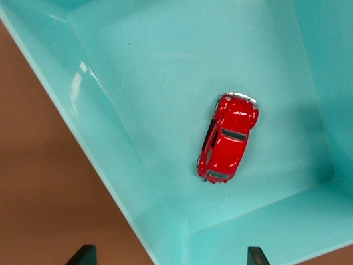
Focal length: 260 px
1. real length of the toy at (226, 138) in cm? Roughly is fine.
Roughly 11 cm at its longest.
2. Width across the toy at (226, 138), please. Report lengths in cm. Roughly is fine.
I'd put it at 5 cm.
3. If I'm looking through this camera, how far away is the box at (143, 78) in cm? Roughly is fine.
Looks like 28 cm.
